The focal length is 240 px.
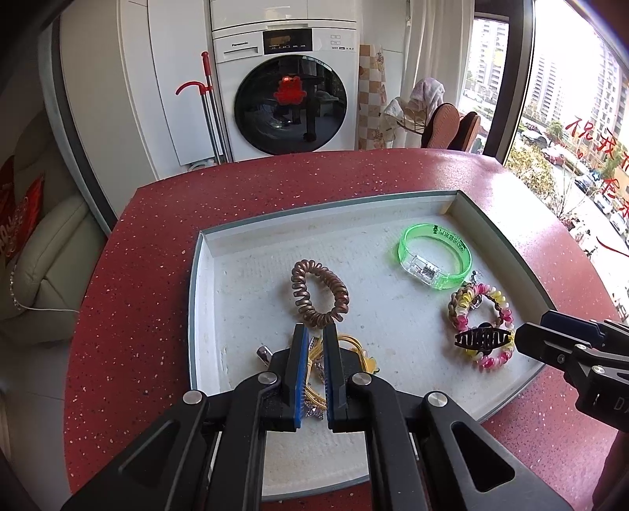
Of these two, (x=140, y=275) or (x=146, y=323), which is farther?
(x=140, y=275)

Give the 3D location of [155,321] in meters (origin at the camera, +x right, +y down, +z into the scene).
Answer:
(-0.147, 0.048, 0.183)

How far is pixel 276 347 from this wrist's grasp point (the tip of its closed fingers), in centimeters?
5.2

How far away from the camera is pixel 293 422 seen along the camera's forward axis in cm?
6.5

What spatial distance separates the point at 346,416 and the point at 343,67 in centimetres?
116.1

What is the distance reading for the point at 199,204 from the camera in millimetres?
291

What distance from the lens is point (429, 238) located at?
234 mm

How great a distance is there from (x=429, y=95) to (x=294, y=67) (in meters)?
0.545

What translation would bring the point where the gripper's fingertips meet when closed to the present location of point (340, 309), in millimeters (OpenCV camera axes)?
(16, -7, 35)

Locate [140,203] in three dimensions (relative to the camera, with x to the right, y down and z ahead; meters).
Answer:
(-0.288, -0.106, 0.308)

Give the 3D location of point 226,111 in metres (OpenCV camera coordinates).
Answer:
(-0.384, -0.665, 0.820)

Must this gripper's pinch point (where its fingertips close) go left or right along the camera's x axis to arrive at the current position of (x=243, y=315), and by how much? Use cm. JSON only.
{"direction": "left", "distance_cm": 5.8}

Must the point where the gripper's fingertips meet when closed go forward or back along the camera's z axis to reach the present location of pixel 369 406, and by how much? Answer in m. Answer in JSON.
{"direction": "back", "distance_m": 0.064}

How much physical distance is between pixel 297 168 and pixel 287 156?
51 mm

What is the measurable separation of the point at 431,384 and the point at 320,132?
3.673ft

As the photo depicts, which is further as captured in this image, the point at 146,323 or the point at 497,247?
the point at 497,247

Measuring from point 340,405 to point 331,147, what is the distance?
120.3cm

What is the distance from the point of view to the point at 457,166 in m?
0.359

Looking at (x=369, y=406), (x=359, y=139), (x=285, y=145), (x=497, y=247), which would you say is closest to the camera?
(x=369, y=406)

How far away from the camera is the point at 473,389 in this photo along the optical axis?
137 mm

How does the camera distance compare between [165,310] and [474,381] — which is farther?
[165,310]

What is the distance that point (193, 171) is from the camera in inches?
13.86

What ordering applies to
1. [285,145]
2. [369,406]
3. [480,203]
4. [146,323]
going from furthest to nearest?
[285,145], [480,203], [146,323], [369,406]

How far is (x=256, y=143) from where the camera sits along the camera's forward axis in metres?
0.981

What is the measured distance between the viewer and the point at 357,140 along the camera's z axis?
1.140m

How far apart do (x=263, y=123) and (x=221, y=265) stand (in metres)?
0.953

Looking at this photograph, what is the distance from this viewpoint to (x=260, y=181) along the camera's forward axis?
31.8 cm
